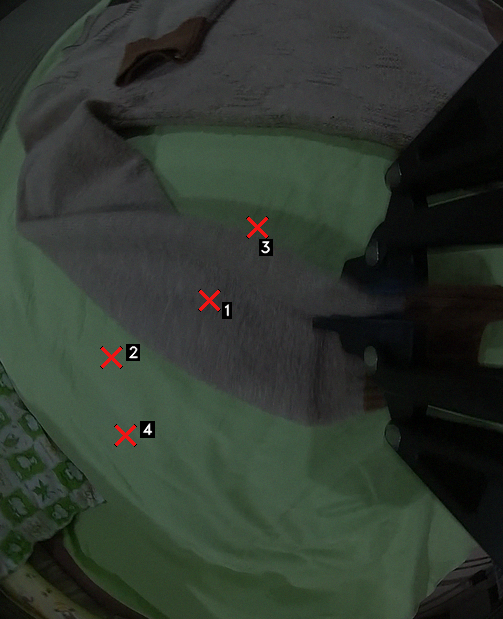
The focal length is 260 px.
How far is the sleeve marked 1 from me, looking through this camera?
0.122 m

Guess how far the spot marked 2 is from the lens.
0.150 m

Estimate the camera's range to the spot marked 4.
0.154 m

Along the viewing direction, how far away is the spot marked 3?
0.121 m

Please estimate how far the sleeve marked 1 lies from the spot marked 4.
0.125 m

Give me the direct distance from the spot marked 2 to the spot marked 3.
0.123 m

